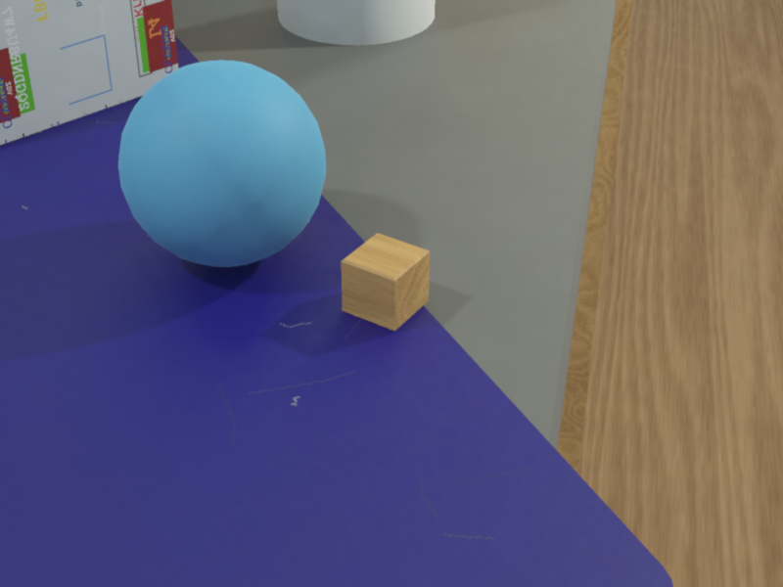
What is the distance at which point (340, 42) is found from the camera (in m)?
0.57

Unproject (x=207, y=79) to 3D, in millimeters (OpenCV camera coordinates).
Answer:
(-56, -66, 381)

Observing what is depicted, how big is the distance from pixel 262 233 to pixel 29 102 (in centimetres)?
15.4

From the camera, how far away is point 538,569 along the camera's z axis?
0.30 meters

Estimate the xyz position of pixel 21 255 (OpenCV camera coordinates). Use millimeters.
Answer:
(-125, -13, 421)

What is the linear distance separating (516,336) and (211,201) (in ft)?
0.34

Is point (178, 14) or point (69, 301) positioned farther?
point (178, 14)

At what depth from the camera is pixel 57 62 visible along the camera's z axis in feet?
1.60

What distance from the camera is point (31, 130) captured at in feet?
1.61

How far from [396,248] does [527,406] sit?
0.219ft

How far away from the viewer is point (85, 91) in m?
0.50

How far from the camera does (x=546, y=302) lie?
0.40 meters

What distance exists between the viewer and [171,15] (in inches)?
20.30

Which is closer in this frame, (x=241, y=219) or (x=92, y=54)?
(x=241, y=219)

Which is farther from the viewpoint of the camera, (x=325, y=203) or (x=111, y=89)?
(x=111, y=89)

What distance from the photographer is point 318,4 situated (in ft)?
1.85

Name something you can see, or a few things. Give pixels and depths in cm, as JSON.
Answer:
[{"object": "block", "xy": [385, 281], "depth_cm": 37.6}]

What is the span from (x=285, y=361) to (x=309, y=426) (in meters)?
0.03
